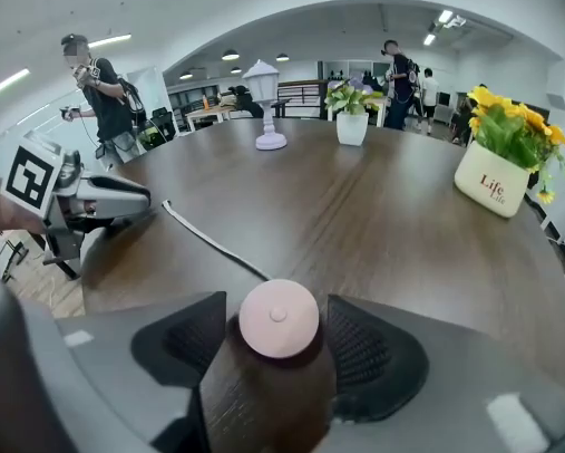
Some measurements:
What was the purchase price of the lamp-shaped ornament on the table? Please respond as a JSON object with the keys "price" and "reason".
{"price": null, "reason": "The purchase price cannot be determined from the photo."}
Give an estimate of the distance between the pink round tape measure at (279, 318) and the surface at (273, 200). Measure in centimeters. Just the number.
15.4
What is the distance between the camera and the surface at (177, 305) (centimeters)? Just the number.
6.4
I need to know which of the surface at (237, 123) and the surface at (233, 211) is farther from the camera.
surface at (237, 123)
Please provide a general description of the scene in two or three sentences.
The photo shows a dark wooden table in an indoor workspace, viewed from just behind a pair of gripper fingers, with several decorative items placed on the table. A second gripper bearing a black-and-white square marker reaches in from the side. People and furniture are visible in the background beneath ceiling lights.
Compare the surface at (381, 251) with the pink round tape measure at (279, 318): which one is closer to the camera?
pink round tape measure at (279, 318)
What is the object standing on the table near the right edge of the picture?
It is a white pot holding yellow flowers with green leaves.
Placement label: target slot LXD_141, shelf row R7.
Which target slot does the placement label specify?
The placement label specifies target slot LXD_141.
